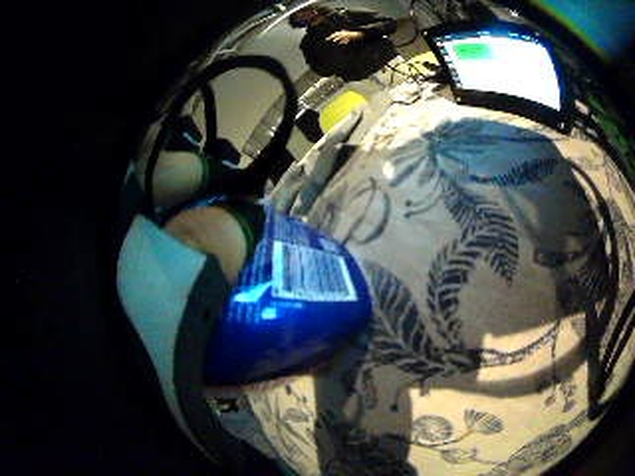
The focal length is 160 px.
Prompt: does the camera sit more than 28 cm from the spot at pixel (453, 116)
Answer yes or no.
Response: No.

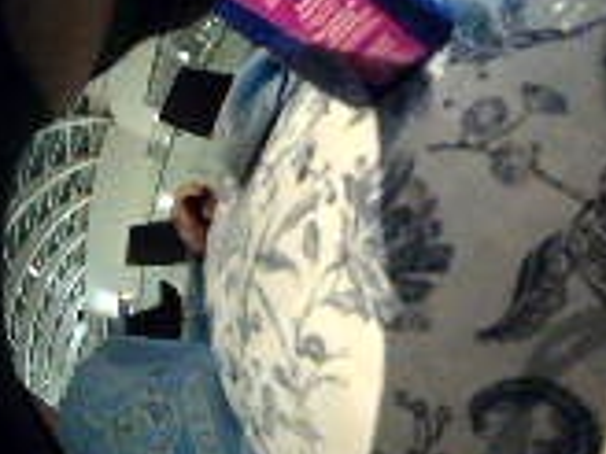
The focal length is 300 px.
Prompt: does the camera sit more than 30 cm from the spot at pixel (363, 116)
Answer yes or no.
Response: No.

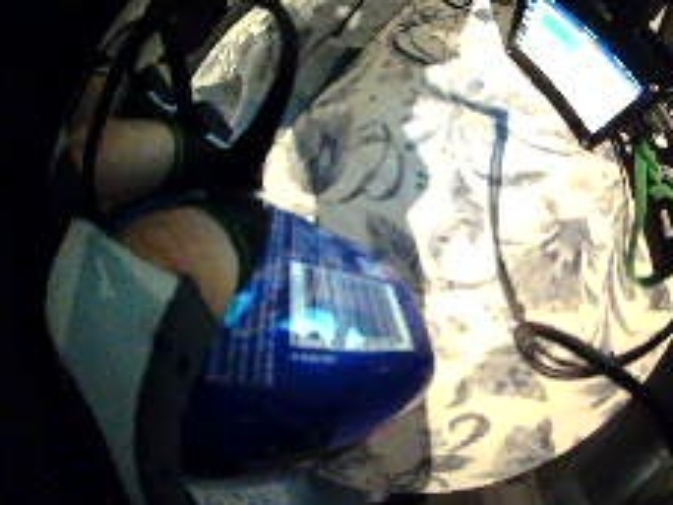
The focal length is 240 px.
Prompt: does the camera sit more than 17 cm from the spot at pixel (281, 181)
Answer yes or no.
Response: Yes.

